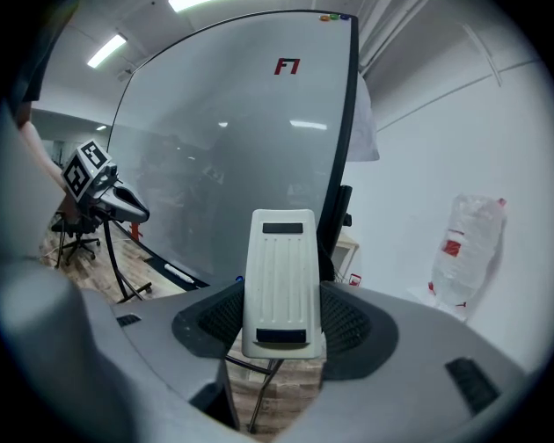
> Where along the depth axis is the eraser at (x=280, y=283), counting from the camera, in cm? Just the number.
8.8
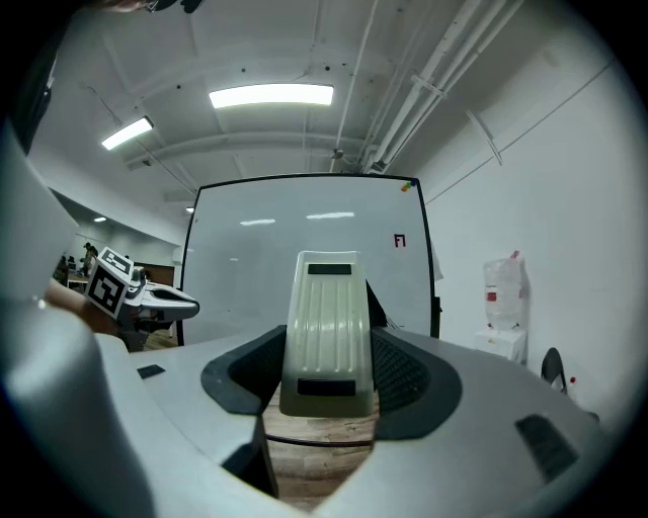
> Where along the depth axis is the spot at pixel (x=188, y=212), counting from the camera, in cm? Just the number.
368.5
